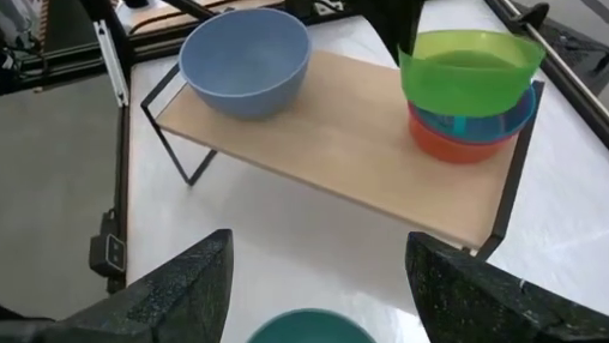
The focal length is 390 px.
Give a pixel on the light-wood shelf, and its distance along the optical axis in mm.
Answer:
(354,143), 446 mm

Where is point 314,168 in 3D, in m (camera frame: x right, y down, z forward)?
(0.011, -0.003, 0.429)

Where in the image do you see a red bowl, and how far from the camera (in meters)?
(456,148), 0.387 meters

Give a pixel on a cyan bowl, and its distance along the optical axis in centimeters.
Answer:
(504, 116), 37.3 centimeters

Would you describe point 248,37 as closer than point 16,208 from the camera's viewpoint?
Yes

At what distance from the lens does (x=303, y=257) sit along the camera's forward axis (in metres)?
0.528

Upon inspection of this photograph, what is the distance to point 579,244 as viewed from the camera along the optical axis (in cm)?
50.9

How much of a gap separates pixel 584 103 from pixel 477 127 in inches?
15.09

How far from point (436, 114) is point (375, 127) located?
9.8 cm

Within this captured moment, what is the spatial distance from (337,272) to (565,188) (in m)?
0.344

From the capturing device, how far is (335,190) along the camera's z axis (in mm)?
413

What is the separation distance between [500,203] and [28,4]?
338.0 cm

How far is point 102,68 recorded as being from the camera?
79.7 cm

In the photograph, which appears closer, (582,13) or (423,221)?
(423,221)

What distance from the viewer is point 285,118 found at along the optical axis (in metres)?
0.473

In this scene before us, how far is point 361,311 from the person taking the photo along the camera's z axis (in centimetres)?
48.3

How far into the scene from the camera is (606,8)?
215.3cm

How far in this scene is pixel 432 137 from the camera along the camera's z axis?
0.391 m

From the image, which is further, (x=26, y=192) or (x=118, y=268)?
(x=26, y=192)

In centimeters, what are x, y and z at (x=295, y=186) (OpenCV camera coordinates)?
(-1.4, 2.3, 59.3)

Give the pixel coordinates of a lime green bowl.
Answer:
(468, 68)
